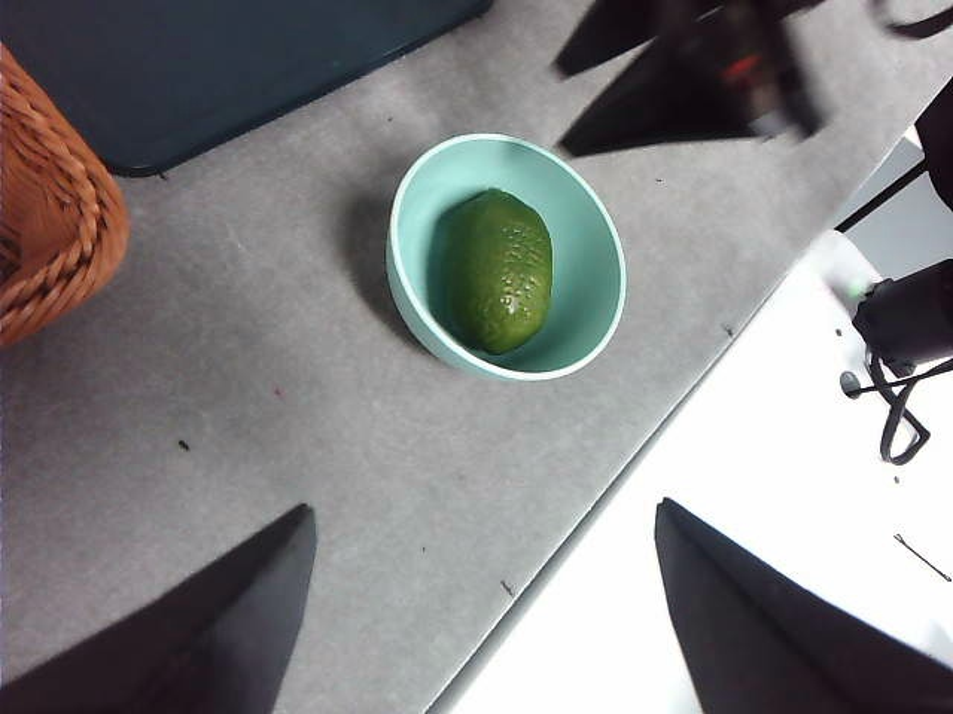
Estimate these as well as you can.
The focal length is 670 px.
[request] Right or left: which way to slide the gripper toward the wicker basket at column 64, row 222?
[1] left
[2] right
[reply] [1] left
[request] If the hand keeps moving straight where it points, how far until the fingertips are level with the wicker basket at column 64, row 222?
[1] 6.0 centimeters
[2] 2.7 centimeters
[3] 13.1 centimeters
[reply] [3] 13.1 centimeters
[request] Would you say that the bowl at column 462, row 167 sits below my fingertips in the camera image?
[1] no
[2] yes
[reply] [1] no
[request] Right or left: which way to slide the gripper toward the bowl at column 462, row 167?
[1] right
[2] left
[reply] [2] left
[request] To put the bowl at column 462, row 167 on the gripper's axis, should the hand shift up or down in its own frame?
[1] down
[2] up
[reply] [2] up
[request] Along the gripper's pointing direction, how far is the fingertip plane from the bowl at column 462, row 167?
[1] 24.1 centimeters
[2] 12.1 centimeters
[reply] [1] 24.1 centimeters
